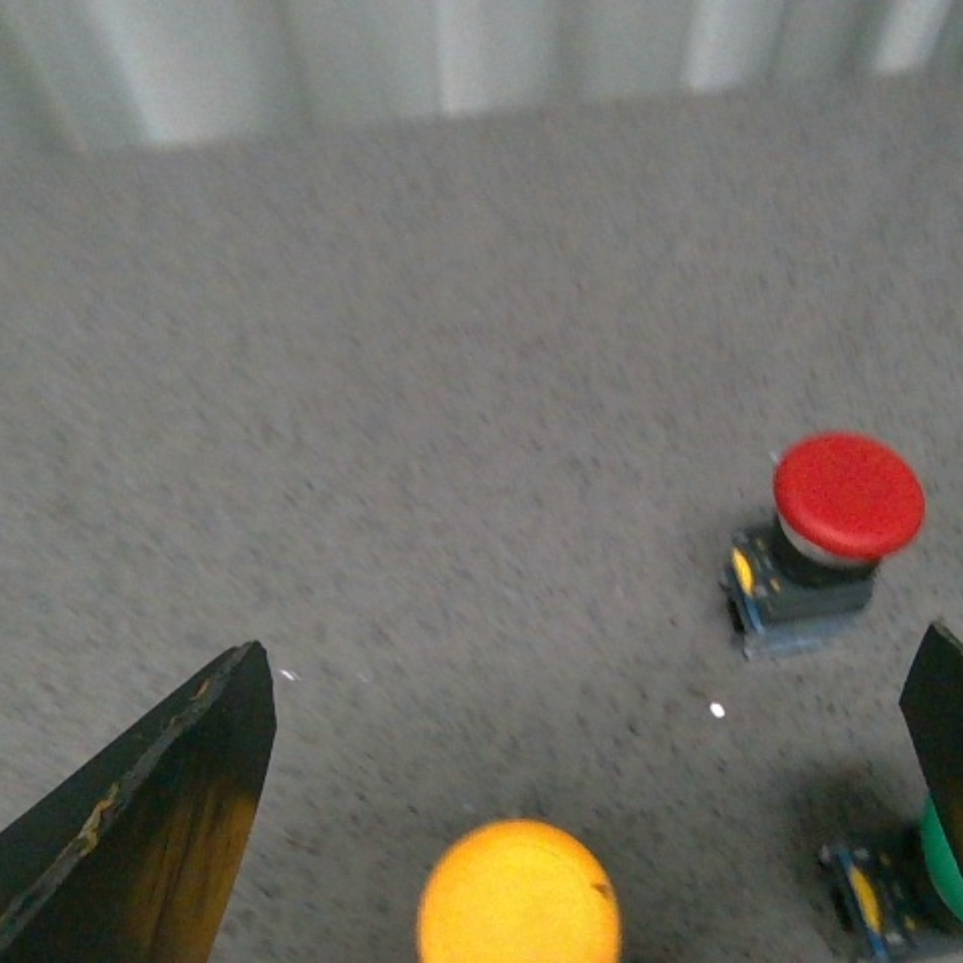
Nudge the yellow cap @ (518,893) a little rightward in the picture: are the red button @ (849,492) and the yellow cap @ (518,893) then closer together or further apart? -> Closer together
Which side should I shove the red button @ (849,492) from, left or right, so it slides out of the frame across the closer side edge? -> Left
